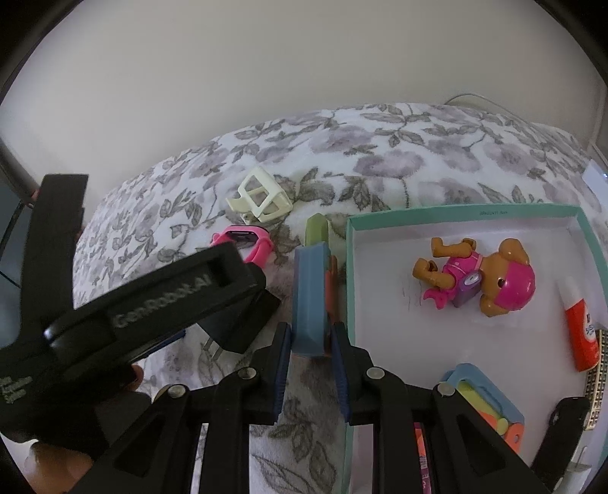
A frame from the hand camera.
Question: How much distance separates the camera from the point at (160, 424)? Answer in a sentence.
Answer: I'd estimate 5.0 centimetres.

Question: Is it the point at (423, 187) or the point at (249, 324) that's farther from the camera? Answer in a sentence.
Answer: The point at (423, 187) is the farther one.

Question: Which is nearer to the camera, would you say: the point at (451, 252) or the point at (178, 254)? Tell me briefly.
Answer: The point at (451, 252), I think.

